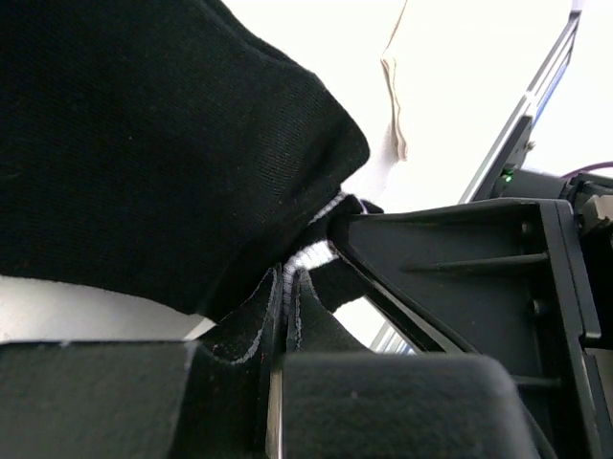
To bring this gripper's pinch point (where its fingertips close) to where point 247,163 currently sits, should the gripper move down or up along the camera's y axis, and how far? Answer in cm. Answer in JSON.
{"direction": "up", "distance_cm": 4.0}

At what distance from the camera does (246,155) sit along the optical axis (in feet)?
0.404

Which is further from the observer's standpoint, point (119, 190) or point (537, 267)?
point (537, 267)

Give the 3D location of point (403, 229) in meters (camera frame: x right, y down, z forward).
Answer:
(0.039, -0.001, 0.150)

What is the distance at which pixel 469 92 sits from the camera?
275mm

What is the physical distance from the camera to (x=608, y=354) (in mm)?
108

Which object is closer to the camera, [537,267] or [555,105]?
[537,267]

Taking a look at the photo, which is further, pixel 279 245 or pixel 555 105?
pixel 555 105

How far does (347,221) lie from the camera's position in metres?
0.157

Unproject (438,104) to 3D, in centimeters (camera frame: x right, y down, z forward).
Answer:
(8.4, -8.1, 23.7)

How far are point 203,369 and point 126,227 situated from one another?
0.073 meters

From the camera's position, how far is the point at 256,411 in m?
0.062

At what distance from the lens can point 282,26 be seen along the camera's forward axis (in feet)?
0.402

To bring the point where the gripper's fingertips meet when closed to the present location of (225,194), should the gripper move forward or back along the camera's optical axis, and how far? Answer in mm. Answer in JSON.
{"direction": "back", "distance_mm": 25}

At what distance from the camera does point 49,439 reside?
1.16 inches

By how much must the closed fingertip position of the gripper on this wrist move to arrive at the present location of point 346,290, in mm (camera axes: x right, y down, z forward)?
(23, 7, 7)

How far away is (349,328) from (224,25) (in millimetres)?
194

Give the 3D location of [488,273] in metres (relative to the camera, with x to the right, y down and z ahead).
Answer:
(0.065, 0.015, 0.132)

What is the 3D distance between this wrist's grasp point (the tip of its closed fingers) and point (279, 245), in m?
0.014

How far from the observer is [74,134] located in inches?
3.34

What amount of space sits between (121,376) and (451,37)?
0.810 feet

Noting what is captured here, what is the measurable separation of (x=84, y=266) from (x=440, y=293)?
113mm

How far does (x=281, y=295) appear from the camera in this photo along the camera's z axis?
113 mm

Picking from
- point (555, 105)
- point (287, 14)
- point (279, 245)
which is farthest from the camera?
point (555, 105)

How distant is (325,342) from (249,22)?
0.313ft

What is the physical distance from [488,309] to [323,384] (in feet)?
0.376

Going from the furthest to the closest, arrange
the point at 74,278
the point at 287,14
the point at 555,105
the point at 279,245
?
the point at 555,105
the point at 279,245
the point at 287,14
the point at 74,278
